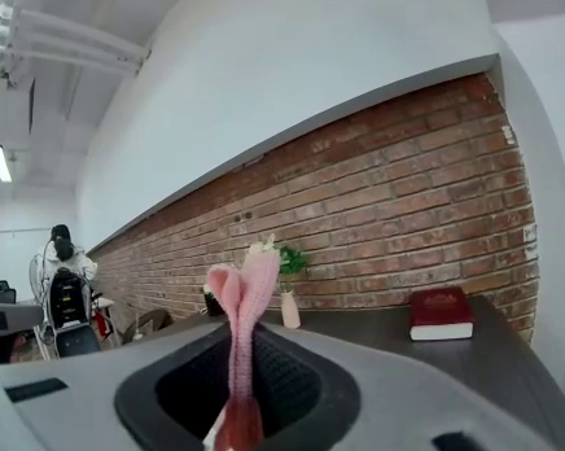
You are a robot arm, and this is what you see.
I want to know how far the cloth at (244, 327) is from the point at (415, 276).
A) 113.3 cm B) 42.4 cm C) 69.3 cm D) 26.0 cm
C

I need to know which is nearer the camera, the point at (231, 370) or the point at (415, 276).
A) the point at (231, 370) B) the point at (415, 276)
A

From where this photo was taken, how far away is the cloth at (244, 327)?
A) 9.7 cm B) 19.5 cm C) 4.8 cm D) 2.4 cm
A

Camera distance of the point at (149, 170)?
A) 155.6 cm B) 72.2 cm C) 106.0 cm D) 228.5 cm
C

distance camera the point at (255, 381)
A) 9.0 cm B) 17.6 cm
A

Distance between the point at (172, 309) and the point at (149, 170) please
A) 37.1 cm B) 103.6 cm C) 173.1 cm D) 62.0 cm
B

